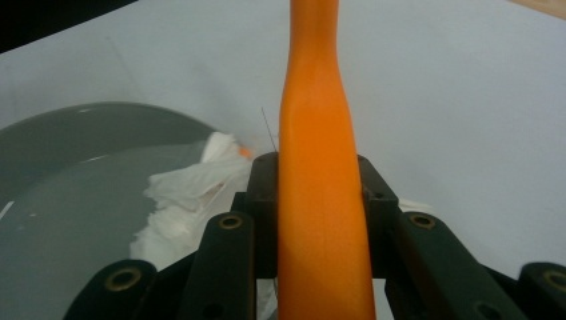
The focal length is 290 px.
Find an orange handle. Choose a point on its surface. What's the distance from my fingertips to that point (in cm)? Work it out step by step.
Where the fingertips would meet: at (305, 176), depth: about 11.2 cm
Orange handle: at (325, 267), depth: about 6.9 cm
Forward = object depth - fingertip depth = 6.9 - 11.2 = -4.3 cm
Right of the fingertips: about 0.1 cm
Down from the fingertips: about 1.9 cm
Total distance = sqrt(forward^2 + right^2 + down^2) = sqrt((-4.3)^2 + 0.1^2 + 1.9^2) = 4.7 cm
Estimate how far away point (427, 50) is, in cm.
22.2
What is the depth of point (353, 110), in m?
0.196
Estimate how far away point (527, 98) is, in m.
0.187
